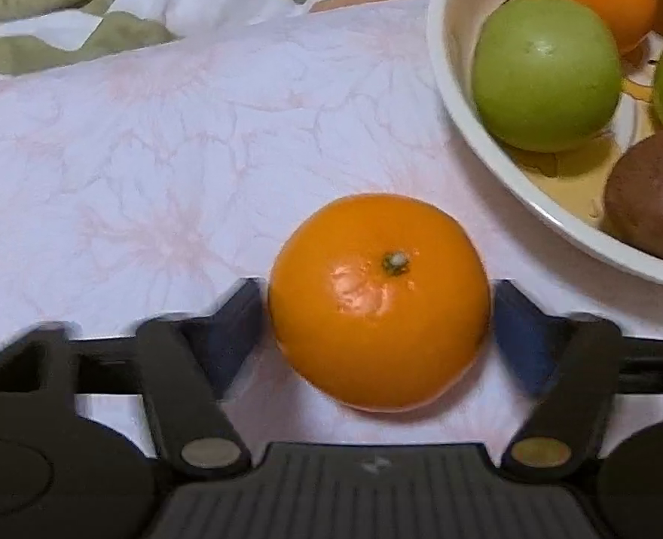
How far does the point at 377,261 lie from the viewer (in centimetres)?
11.9

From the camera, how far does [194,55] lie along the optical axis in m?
0.230

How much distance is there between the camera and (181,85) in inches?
8.73

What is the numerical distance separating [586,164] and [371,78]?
0.298ft

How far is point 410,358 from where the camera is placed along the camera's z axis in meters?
0.118

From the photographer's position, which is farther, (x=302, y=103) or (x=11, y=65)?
(x=11, y=65)

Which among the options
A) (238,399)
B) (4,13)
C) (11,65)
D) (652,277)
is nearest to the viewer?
(652,277)

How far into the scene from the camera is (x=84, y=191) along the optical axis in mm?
203

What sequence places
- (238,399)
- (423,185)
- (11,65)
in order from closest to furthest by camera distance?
(238,399) < (423,185) < (11,65)

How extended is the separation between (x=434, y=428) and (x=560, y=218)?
0.228ft

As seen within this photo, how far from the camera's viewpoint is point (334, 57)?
221 millimetres

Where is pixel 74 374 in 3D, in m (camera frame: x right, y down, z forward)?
(-0.040, 0.018, 0.081)

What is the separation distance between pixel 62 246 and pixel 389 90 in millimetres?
140

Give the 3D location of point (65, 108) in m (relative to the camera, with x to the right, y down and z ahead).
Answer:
(-0.118, -0.065, 0.222)

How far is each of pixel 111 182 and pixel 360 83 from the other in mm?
105

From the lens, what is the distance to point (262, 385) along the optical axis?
16.7 centimetres

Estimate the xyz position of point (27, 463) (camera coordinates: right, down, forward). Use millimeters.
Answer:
(-35, 24, 56)

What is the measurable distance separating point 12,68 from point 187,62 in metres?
0.383

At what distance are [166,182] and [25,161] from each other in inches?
2.75

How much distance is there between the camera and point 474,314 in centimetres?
12.3

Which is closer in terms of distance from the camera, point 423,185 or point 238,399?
point 238,399

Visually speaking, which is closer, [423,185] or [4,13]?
[423,185]

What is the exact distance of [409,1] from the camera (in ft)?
0.791
